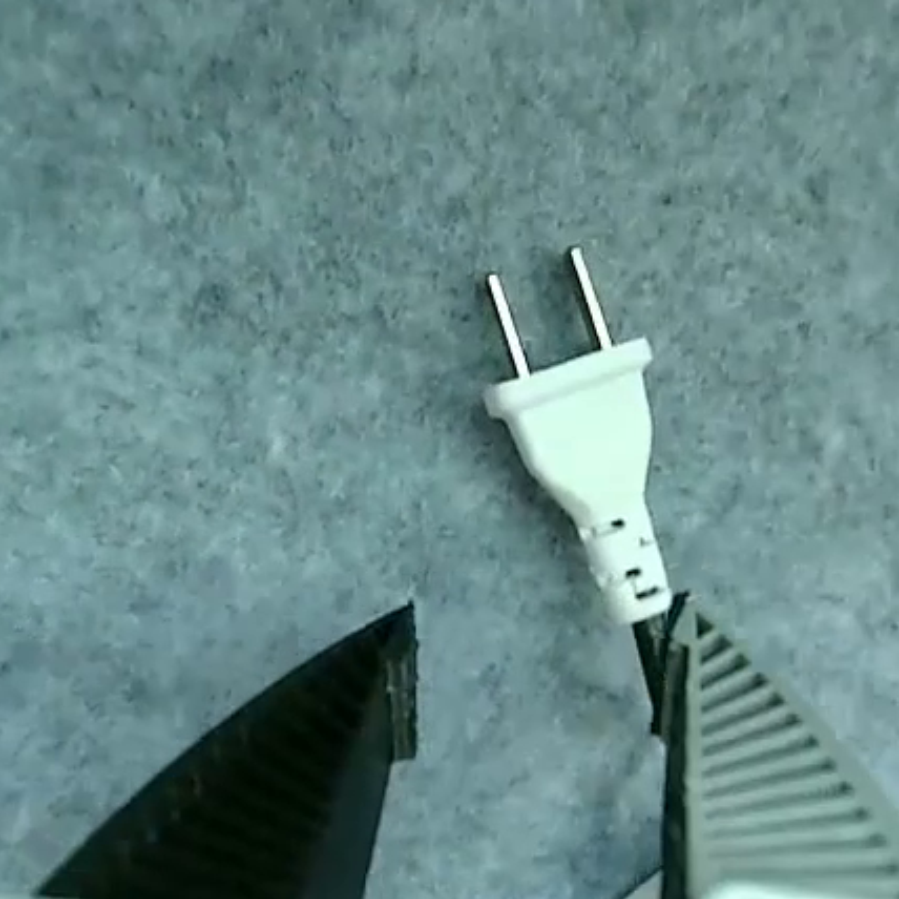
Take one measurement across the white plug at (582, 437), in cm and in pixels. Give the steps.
Actual size: about 1.9 cm
Edge pixels: (516, 443), (650, 431)
Size in pixels = sqrt((650 - 516)^2 + (443 - 431)^2) = 135 px
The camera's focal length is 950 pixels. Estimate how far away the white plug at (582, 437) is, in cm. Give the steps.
Distance = focal length * actual size / size in pixels = 950 * 1.9 / 135 = 13.4 cm
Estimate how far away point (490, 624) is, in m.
0.149
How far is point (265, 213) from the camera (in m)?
0.131
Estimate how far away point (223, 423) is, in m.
0.136
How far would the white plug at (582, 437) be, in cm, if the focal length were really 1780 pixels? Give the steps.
Distance = focal length * actual size / size in pixels = 1780 * 1.9 / 135 = 25.1 cm
